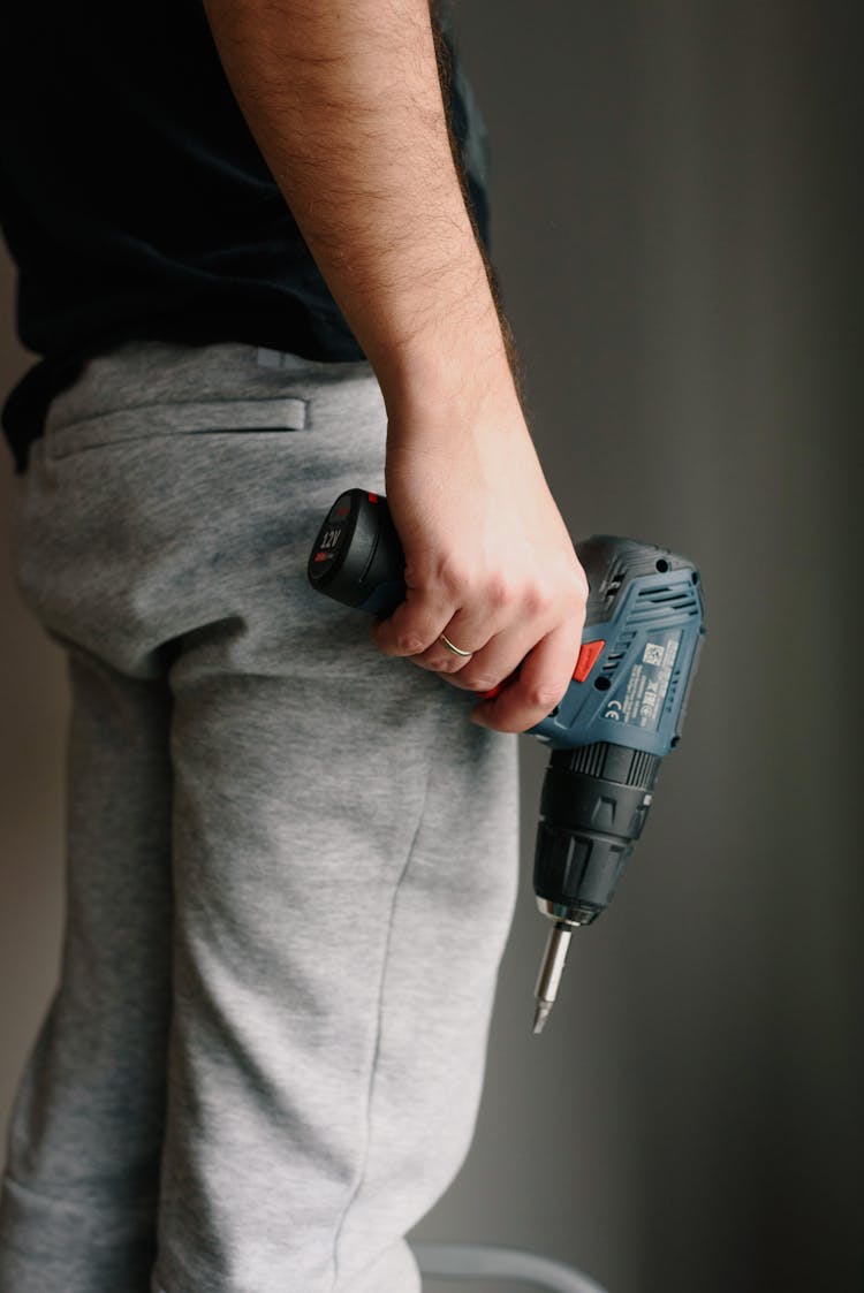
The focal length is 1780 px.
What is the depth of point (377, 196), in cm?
72.8
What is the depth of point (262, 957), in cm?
83.8
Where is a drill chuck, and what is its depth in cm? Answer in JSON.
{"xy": [589, 827], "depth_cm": 85.4}
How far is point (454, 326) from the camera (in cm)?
74.7
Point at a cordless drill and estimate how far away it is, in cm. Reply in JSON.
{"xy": [591, 706], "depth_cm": 84.2}
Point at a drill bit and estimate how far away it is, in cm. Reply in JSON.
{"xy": [551, 971], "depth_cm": 89.9}
